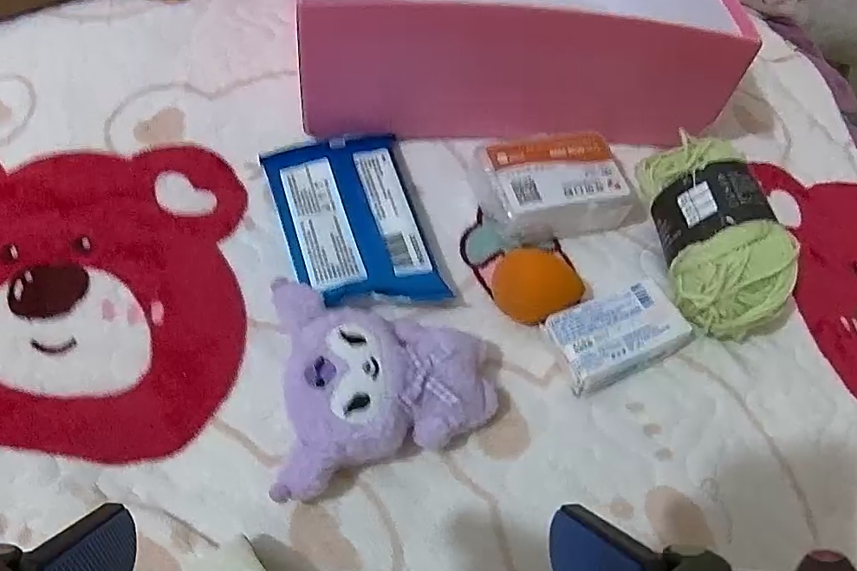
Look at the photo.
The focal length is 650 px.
Q1. hey, quick one: which side does the white-blue wrapped bar need to scoot toward to be centred horizontally in the picture?
A1. left

Q2. Where the blue foil snack packet seen at x=357, y=218 currently is, that's where the open pink cardboard box seen at x=513, y=59 should go; what's the move in the camera's left/right, up/down and forward/back directions?
A2. 3.4 in left; 3.5 in down; 1.2 in forward

Q3. Keeping the purple plush doll where it is, which way must the open pink cardboard box seen at x=513, y=59 be moved to reach it, right or left?
A3. left

Q4. Which way, left or right, should the purple plush doll be dragged across the image to reach the orange ball?
A4. right

Q5. So the gripper opens to 1.7 in. Is the blue foil snack packet narrow enough for it? Write 1 for yes and 0 for no.
A5. 0

Q6. For reaching the purple plush doll, does the orange ball go up or down in the picture?
A6. down

Q7. Which vertical direction in the image is the white-blue wrapped bar from the blue foil snack packet? Answer up or down.
A7. down

